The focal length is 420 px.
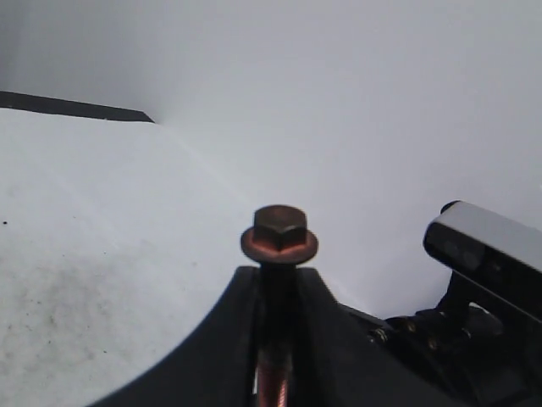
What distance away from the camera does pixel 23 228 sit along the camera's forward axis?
1.413 ft

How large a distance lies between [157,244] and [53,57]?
2.367 ft

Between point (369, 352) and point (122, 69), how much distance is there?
98.8 centimetres

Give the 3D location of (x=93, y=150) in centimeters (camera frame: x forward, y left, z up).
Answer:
(65.4, 27.7, 5.4)

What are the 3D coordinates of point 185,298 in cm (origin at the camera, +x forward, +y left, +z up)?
(49.4, 10.1, -13.4)

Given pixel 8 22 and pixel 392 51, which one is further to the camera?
pixel 8 22

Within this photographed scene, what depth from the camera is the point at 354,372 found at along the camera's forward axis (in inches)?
2.67

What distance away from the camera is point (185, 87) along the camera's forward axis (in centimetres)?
89.1

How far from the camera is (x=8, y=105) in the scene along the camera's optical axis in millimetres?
611

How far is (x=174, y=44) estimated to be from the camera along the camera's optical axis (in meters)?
0.890

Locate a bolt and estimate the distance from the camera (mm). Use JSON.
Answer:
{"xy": [279, 233], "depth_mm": 103}

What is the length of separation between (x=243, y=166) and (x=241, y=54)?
0.725 ft

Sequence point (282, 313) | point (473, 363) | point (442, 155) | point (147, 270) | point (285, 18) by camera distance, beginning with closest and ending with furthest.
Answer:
point (282, 313) → point (473, 363) → point (147, 270) → point (442, 155) → point (285, 18)

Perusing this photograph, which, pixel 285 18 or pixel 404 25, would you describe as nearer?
pixel 404 25

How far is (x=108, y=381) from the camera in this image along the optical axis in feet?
1.144

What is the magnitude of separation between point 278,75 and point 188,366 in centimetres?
77.0

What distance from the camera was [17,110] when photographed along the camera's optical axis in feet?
2.016

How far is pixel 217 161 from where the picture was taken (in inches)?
34.32
